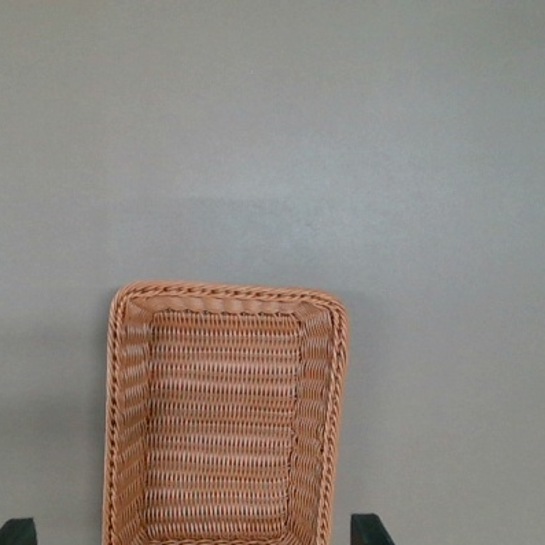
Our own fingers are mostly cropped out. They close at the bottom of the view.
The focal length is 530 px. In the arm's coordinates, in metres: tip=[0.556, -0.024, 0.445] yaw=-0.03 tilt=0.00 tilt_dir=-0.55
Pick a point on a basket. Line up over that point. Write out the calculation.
Basket: pixel (224, 374)
Where the gripper would land: (215, 339)
Offset right in the picture ≈ 0.009 m
Offset up in the picture ≈ -0.041 m
Picture right, in the arm's axes = (cos(yaw), sin(yaw)) = (cos(-0.03), sin(-0.03)) = (1.000, -0.030)
Picture up, in the arm's axes = (-sin(yaw), cos(yaw)) = (0.030, 1.000)
Move = offset right × picture right + offset up × picture up = 0.009 × (1.000, -0.030) + (-0.041) × (0.030, 1.000) = (0.008, -0.041) m
New position = tip + move = (0.556, -0.024) + (0.008, -0.041) = (0.564, -0.065) m
Distance to move = √(0.008² + (-0.041)²) = 0.042 m
Already lined up (within 0.02 m)? 0.042 ≥ 0.02, so no
